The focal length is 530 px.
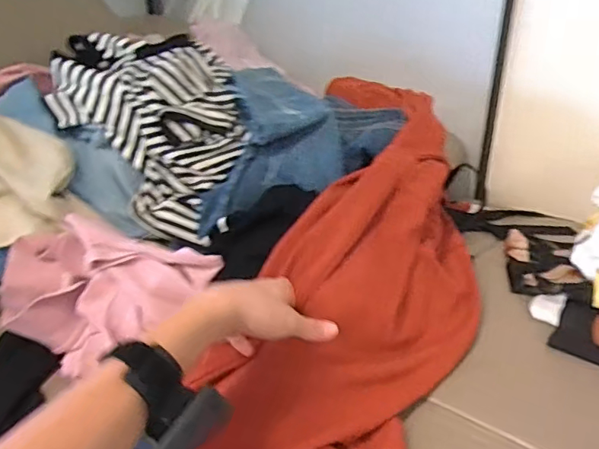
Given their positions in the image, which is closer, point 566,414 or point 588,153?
point 566,414

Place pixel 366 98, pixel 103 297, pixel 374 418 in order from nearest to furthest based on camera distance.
pixel 374 418 < pixel 103 297 < pixel 366 98

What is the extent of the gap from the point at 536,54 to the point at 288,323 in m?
0.80

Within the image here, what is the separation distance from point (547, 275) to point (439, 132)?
0.26 metres

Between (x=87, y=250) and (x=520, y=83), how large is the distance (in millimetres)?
847

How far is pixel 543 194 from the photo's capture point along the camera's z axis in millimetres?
1072

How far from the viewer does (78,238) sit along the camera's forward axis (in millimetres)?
667

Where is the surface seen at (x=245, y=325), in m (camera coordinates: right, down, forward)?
(-0.046, 0.086, 0.444)

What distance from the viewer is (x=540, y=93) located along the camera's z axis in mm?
1026

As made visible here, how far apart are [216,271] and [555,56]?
0.76 metres

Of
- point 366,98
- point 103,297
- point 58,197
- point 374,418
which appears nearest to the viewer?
point 374,418

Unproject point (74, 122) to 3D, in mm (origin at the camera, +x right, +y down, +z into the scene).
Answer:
(-352, -160, 806)

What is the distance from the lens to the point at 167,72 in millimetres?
812

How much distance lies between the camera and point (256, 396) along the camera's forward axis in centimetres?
52.2

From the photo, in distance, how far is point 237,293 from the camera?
42.9 cm

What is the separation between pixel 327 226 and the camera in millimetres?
663

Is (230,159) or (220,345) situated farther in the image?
(230,159)

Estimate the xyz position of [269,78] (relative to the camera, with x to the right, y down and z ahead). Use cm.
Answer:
(-4.9, -24.1, 86.4)

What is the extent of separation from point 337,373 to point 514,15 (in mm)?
779

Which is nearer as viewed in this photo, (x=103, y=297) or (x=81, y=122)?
(x=103, y=297)

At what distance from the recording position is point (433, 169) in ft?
2.38

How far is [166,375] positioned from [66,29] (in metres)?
1.11

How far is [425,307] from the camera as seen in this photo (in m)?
0.65
